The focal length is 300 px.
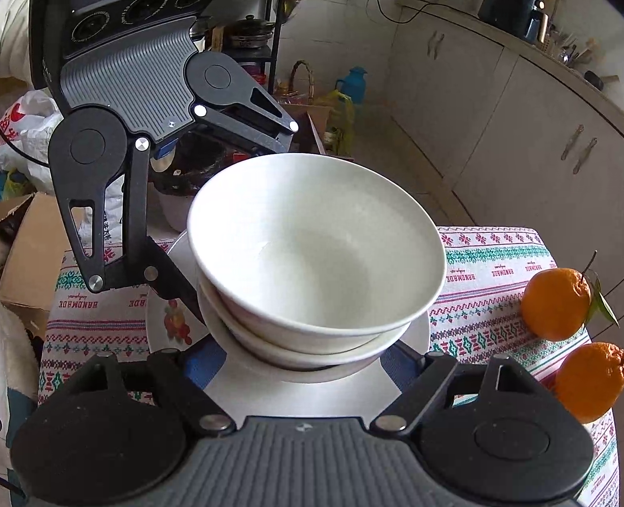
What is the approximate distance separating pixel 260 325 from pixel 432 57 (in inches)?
59.27

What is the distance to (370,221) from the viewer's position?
14.8 centimetres

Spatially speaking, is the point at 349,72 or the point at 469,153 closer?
the point at 469,153

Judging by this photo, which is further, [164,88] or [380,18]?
[380,18]

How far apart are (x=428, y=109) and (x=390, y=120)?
33.1 centimetres

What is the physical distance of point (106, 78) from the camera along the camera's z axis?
100mm

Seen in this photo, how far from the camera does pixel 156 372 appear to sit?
0.08 metres

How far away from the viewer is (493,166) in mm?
941

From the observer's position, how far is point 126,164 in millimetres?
118

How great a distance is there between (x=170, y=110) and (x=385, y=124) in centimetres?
164.9

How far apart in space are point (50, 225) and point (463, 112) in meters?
1.46

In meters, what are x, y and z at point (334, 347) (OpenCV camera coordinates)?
(0.007, 0.029, 0.090)

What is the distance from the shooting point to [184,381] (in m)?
0.07

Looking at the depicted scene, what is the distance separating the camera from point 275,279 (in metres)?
0.14

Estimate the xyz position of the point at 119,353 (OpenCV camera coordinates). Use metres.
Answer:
(-0.141, 0.072, 0.177)

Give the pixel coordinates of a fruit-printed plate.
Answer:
[174,321]

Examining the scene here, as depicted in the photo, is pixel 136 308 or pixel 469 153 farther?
pixel 469 153

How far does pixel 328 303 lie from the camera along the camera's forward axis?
13.5 cm
